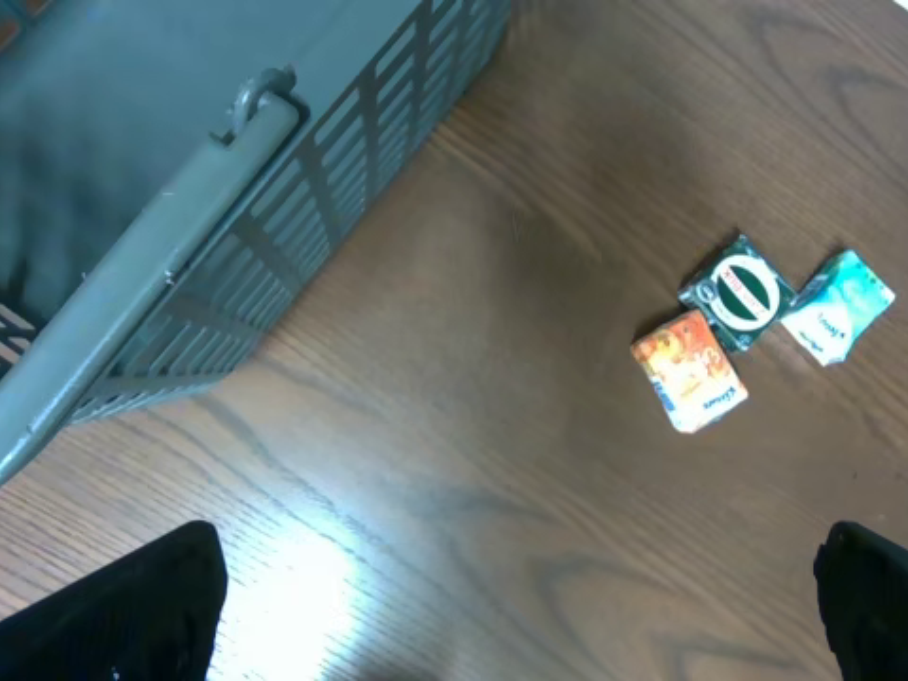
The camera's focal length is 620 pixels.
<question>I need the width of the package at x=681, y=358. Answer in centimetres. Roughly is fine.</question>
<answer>~5 centimetres</answer>
